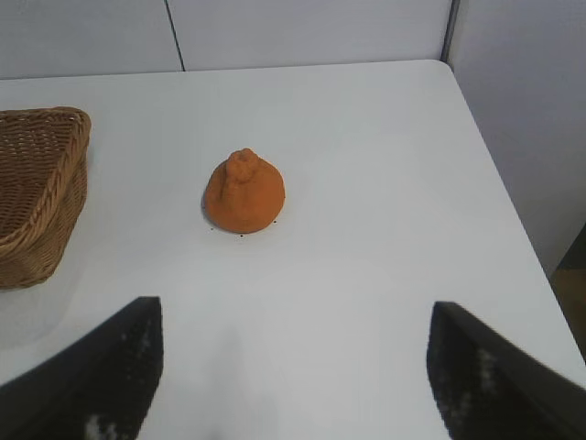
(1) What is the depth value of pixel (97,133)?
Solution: 605 millimetres or so.
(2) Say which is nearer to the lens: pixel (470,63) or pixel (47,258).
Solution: The nearer one is pixel (47,258).
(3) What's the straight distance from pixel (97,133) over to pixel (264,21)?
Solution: Close to 269 millimetres.
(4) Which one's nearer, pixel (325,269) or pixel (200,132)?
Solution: Going with pixel (325,269).
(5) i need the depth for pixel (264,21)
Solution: Its depth is about 652 millimetres.
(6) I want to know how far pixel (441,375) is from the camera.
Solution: Roughly 112 millimetres.
